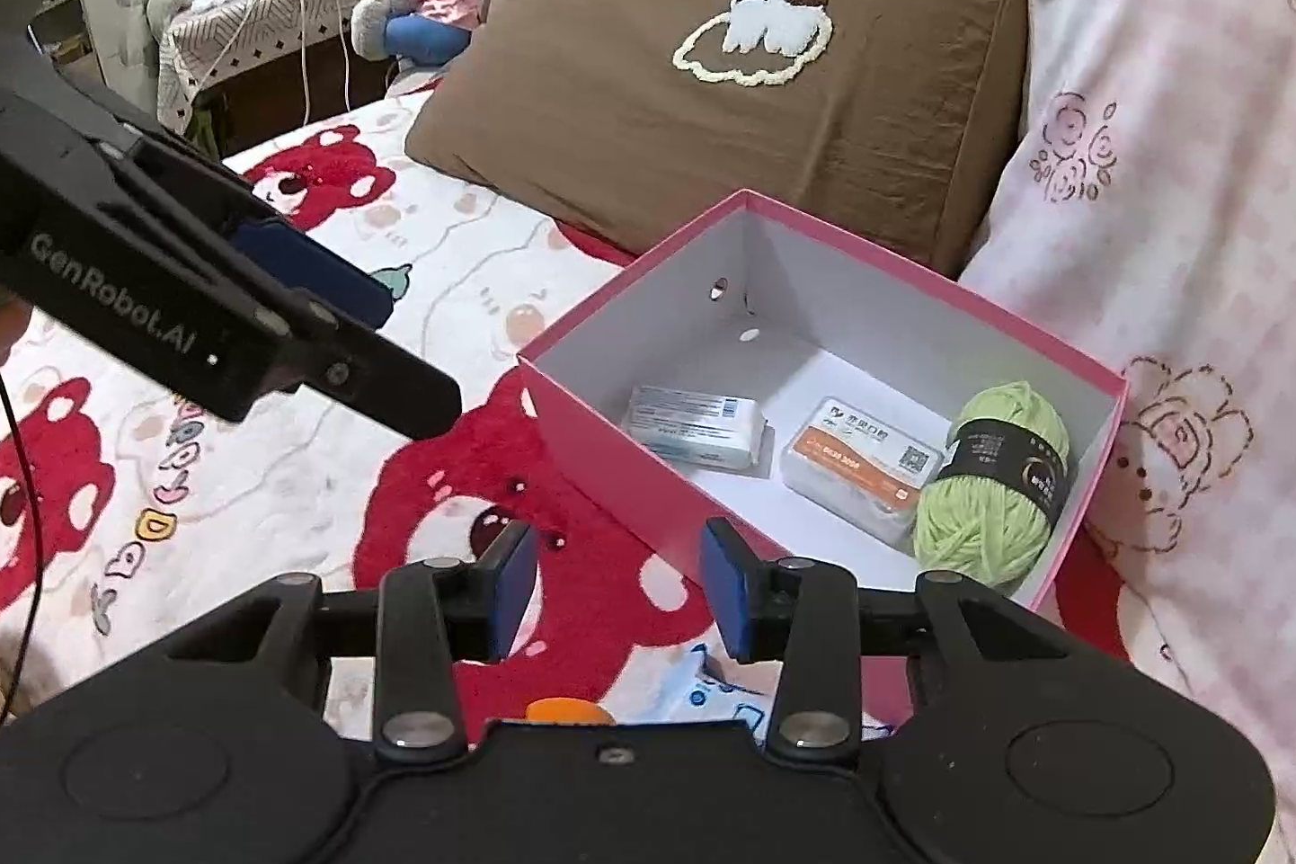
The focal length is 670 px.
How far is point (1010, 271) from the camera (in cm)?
35.3
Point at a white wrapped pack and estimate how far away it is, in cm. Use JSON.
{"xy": [694, 423], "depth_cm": 41.9}
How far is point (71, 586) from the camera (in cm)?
35.8
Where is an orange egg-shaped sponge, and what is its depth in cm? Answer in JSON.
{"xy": [563, 709], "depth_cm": 30.2}
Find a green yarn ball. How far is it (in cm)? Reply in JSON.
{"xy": [989, 491], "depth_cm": 30.5}
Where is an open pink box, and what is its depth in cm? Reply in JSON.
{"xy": [616, 481], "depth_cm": 35.9}
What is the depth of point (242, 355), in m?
0.107
